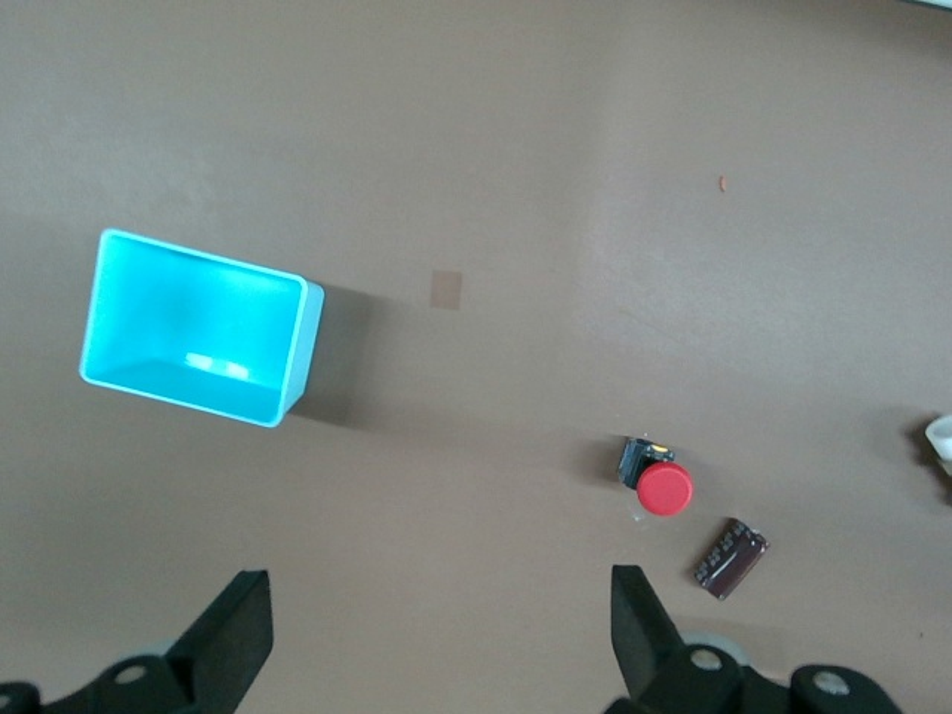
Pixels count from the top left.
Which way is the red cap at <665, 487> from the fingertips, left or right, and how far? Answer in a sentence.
The horizontal offset in the image from the tool tip to the red cap at <665, 487> is 13.7 centimetres right.

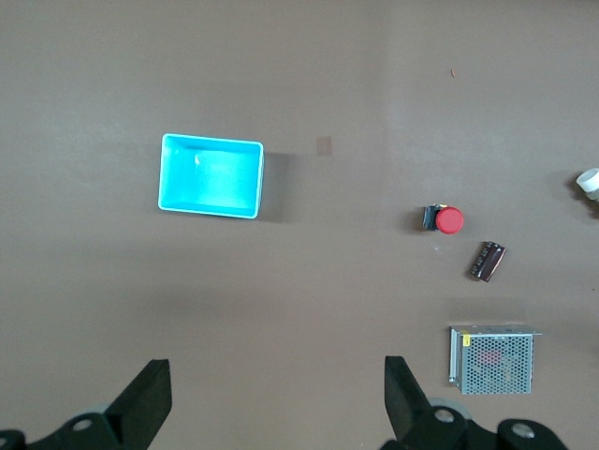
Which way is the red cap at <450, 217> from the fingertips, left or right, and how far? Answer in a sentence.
The horizontal offset in the image from the tool tip to the red cap at <450, 217> is 21.6 centimetres right.

